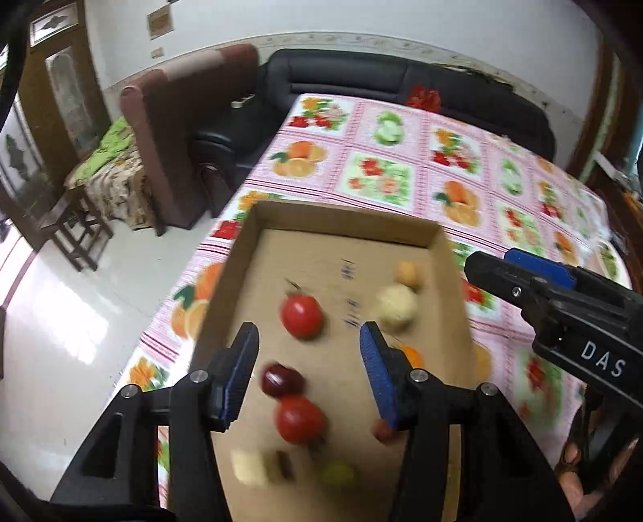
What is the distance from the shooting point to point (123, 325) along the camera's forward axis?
95.2 cm

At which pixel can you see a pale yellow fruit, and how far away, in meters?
[396,307], 0.184 meters

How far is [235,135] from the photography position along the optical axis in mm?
993

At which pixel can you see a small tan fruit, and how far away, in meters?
[408, 272], 0.222 meters

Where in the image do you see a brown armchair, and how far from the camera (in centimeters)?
[174, 133], 92.1 centimeters

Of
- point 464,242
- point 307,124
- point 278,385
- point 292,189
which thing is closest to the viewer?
point 278,385

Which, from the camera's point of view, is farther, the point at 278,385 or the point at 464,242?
the point at 464,242

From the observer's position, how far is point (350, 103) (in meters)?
0.388

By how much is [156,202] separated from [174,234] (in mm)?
233

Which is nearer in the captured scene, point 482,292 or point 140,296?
point 482,292

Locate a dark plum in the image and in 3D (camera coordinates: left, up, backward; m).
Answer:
(281, 381), at (0.027, -0.082, -0.154)

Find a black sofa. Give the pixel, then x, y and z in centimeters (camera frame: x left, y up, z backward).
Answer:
(402, 83), at (-44.0, 93.1, -102.0)

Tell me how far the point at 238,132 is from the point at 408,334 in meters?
1.142

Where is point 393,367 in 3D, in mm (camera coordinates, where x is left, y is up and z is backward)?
(-26, -38, -81)

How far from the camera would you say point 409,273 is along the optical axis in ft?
0.728

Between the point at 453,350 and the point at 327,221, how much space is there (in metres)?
0.174

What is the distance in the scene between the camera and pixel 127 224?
1.375 m

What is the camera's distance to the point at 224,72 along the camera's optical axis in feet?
3.340

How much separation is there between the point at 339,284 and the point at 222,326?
111 millimetres

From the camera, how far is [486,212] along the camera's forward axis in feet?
1.006

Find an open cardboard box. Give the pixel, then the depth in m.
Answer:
(341, 219), 0.251 m

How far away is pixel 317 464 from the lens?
0.444 ft

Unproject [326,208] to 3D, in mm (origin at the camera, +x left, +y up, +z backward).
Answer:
(-5, 52, -243)
